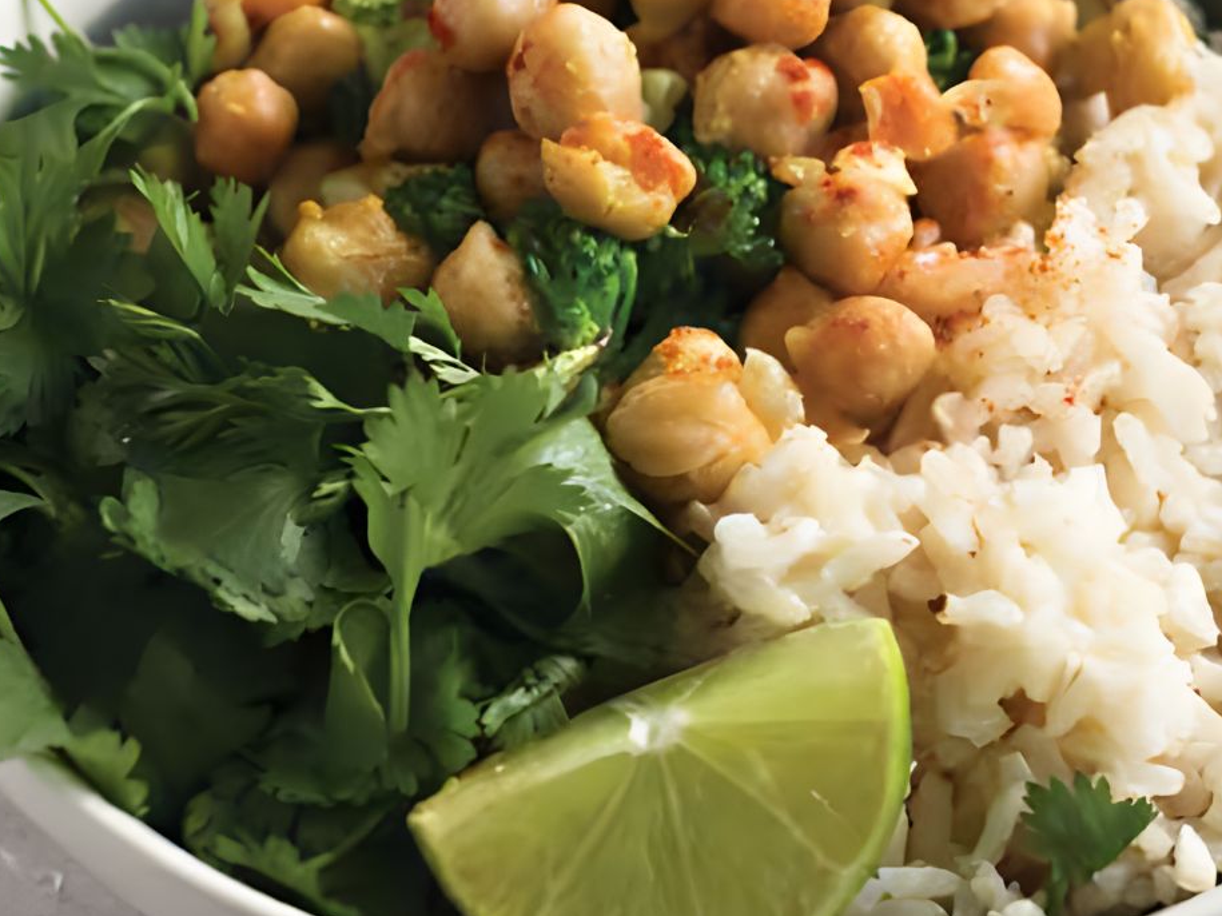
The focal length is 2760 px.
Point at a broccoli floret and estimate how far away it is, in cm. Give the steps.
Location: (574, 277)
Endpoints: (528, 203), (615, 343)
Apparent size = √((615 - 528)² + (343 - 203)²) = 165 px
True size ≈ 1.5 cm
Depth = focal length × true size / apparent size = 2760 × 1.5 / 165 = 25.1 cm
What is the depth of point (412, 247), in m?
0.249
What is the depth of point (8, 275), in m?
0.233
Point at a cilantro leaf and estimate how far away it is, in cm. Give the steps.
Location: (485, 492)
Endpoints: (369, 522), (609, 460)
Apparent size = √((609 - 369)² + (522 - 460)²) = 248 px
True size ≈ 2.0 cm
Depth = focal length × true size / apparent size = 2760 × 2.0 / 248 = 22.3 cm
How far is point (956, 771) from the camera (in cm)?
23.1
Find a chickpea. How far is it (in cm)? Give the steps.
Location: (685, 419)
Endpoints: (677, 501), (695, 329)
Apparent size = √((695 - 677)² + (501 - 329)²) = 173 px
True size ≈ 1.5 cm
Depth = focal length × true size / apparent size = 2760 × 1.5 / 173 = 23.9 cm
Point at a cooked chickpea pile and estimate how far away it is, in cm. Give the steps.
Location: (760, 76)
Endpoints: (218, 70), (1178, 92)
Apparent size = √((1178 - 218)² + (92 - 70)²) = 960 px
True size ≈ 8.9 cm
Depth = focal length × true size / apparent size = 2760 × 8.9 / 960 = 25.6 cm
